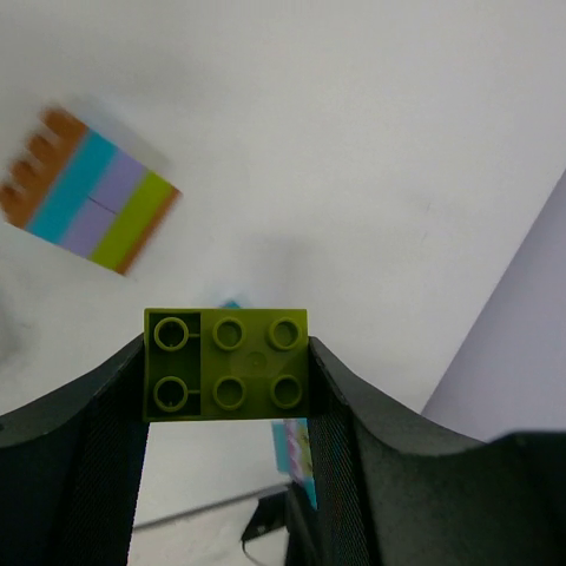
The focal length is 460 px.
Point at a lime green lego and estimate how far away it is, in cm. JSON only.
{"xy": [219, 364], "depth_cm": 12.7}
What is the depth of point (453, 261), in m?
0.587
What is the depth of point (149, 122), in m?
0.279
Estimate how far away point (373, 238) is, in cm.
46.5
